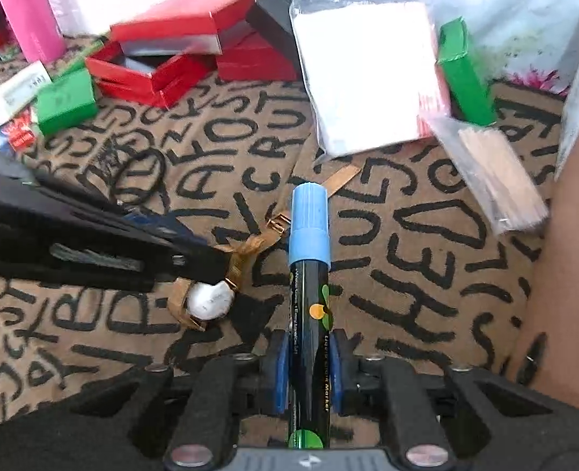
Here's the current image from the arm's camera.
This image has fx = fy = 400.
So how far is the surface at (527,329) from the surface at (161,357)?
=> ~19.0cm.
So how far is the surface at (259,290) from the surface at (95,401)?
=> ~14.7cm.
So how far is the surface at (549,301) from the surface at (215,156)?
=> ~22.5cm.
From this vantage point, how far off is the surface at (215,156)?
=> ~27.5cm.
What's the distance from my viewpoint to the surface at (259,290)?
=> ~21.6cm.
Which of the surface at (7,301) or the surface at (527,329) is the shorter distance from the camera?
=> The surface at (527,329).
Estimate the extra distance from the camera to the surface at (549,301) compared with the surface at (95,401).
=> ~7.1cm.
